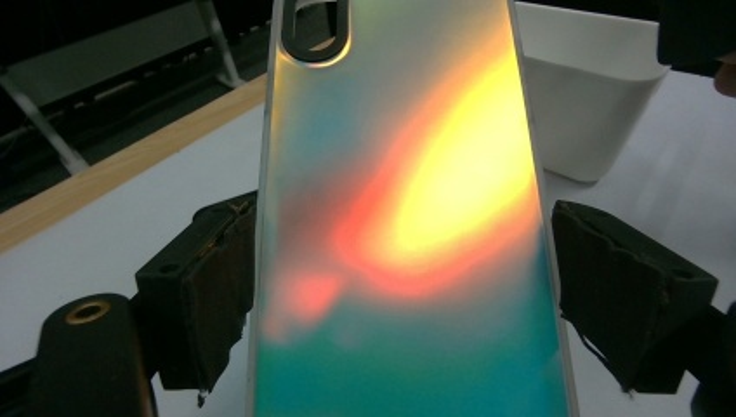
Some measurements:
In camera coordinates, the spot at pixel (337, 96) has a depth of 90 millimetres.
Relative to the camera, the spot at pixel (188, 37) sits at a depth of 1589 millimetres.
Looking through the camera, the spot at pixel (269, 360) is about 75 millimetres away.
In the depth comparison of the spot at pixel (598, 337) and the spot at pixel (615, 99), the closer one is the spot at pixel (598, 337).
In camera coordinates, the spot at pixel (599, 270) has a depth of 76 millimetres.
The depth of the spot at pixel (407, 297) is 79 millimetres.
